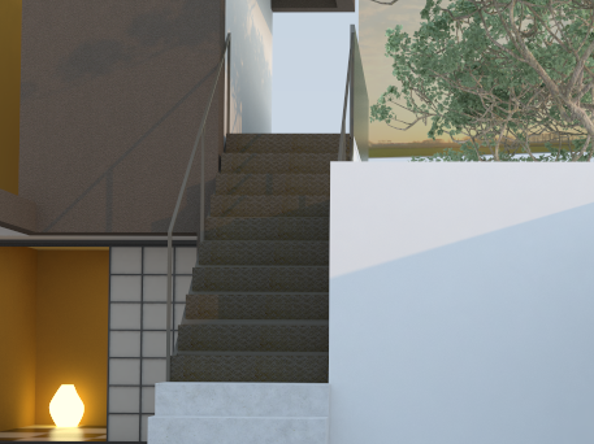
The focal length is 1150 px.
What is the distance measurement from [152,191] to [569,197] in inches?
157

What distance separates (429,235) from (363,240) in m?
0.45

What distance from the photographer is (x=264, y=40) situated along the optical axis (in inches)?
522

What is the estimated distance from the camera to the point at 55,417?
13212 mm

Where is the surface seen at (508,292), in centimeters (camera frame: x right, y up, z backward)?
(143, -48, -765)

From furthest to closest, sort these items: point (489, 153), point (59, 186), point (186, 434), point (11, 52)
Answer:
point (489, 153), point (11, 52), point (59, 186), point (186, 434)

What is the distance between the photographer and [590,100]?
14924mm

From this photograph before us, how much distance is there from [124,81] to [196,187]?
114 centimetres

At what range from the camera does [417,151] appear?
2226cm

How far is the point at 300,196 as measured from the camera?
9553 millimetres

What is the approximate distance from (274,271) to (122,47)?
2822 mm

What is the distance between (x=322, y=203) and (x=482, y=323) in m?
2.31

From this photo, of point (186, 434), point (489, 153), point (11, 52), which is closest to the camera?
point (186, 434)

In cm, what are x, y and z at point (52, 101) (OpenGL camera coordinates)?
(-213, 104, -1036)

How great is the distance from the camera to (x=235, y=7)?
11.2 metres

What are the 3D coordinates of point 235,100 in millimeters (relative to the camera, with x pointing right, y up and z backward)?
(-575, 1154, -11176)

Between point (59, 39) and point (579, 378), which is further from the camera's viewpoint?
point (59, 39)

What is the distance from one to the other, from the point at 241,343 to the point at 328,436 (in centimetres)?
110

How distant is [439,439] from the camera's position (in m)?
7.59

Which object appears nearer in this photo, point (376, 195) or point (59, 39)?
point (376, 195)

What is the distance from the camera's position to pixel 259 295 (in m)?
8.52

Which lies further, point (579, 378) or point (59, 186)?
point (59, 186)

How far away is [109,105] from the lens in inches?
406
